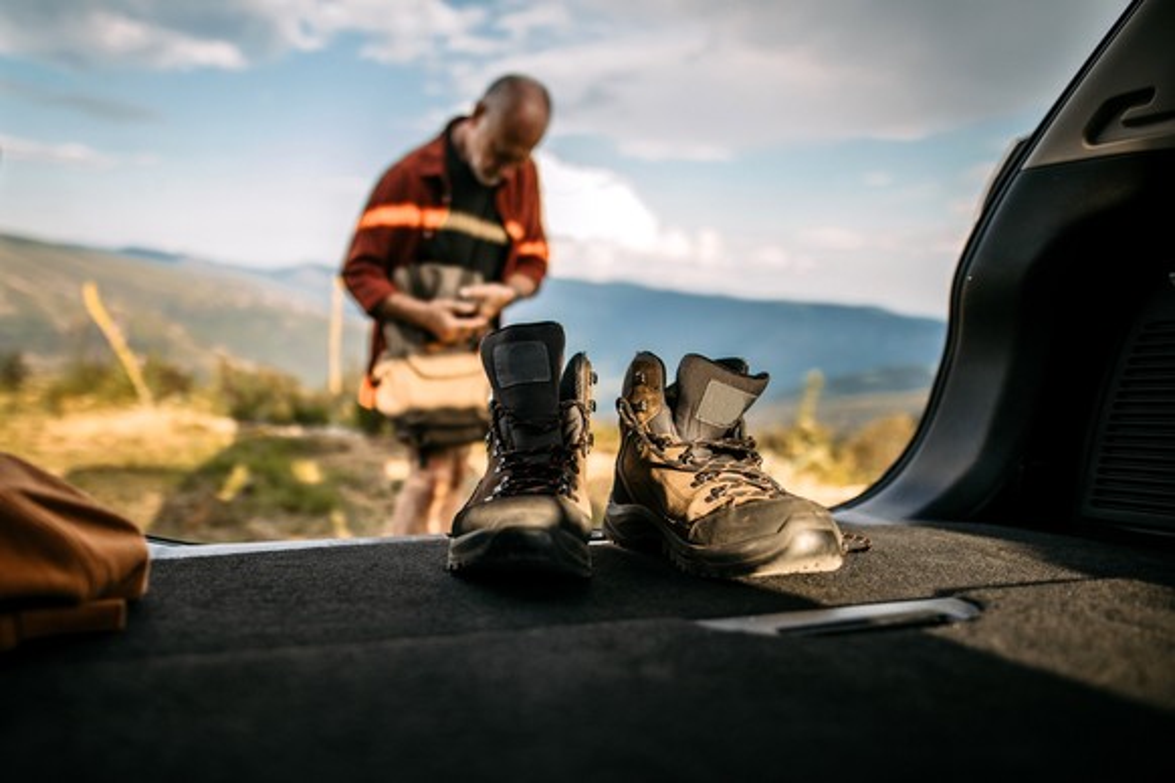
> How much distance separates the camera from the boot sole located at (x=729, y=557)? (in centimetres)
97.2
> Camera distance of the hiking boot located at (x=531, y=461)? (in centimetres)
101.5
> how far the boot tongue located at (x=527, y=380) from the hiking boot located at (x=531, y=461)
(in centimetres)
6.9
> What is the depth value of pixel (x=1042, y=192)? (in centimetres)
133.2
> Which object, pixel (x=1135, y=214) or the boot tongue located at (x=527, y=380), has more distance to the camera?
pixel (x=1135, y=214)
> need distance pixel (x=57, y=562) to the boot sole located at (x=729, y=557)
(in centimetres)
50.0
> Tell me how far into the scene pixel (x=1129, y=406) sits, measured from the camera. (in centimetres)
131.2
